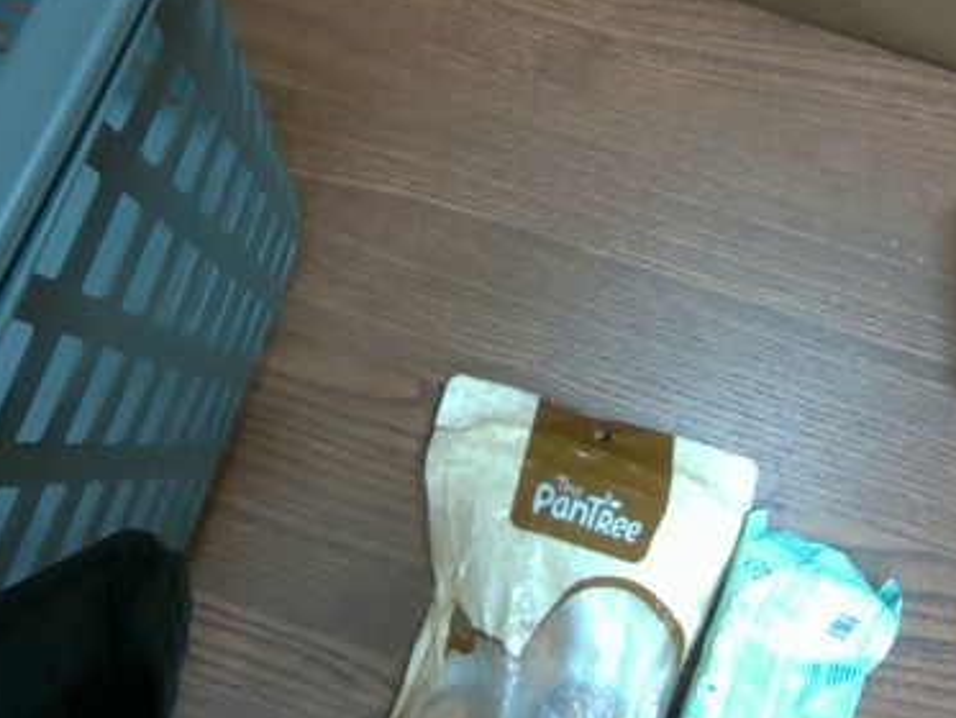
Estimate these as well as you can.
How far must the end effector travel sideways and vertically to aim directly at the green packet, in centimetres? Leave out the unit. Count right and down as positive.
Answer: [10, 23]
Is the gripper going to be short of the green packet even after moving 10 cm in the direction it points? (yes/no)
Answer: yes
